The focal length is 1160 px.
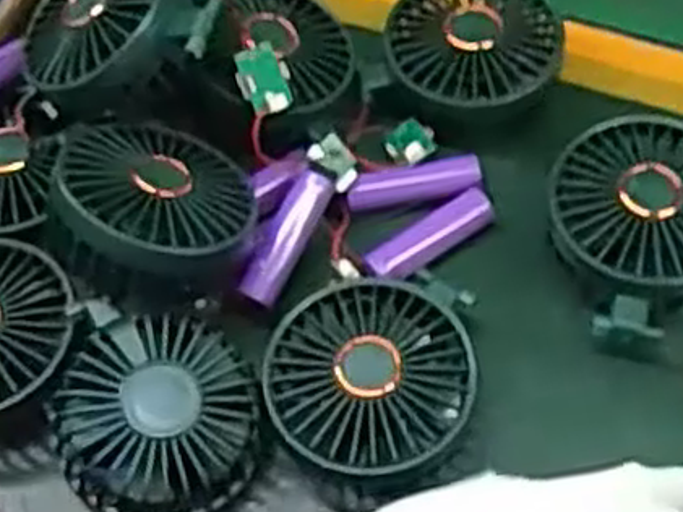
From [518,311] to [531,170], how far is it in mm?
74

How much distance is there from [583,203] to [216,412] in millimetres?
186

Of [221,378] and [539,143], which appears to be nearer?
[221,378]

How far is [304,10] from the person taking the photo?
577 mm

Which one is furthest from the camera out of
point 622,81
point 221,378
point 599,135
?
point 622,81

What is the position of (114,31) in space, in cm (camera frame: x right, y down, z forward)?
(-9.8, -9.7, 49.6)

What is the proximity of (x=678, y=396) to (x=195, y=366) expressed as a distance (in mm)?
213

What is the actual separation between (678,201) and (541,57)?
0.355 ft

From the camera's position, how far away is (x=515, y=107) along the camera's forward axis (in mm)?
563

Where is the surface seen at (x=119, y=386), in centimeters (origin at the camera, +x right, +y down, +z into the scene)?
(-8.9, 5.2, 46.7)

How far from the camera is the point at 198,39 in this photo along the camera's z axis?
493 mm

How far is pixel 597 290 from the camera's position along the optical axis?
0.529 metres

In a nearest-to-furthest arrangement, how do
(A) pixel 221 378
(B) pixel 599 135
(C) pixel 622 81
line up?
(A) pixel 221 378
(B) pixel 599 135
(C) pixel 622 81

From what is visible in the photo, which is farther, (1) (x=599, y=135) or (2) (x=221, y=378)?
(1) (x=599, y=135)

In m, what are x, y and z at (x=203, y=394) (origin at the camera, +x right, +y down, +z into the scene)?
(-0.056, 0.056, 0.473)

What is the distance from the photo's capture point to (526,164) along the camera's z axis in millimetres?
565

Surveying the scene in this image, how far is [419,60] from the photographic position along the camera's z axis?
1.852 ft

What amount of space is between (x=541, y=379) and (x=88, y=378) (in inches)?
7.95

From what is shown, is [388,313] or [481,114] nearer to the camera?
[388,313]

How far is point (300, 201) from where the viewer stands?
21.40 inches

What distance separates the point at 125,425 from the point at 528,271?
0.198 metres

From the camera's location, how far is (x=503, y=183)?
557 millimetres

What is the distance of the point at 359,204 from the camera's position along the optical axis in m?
0.557
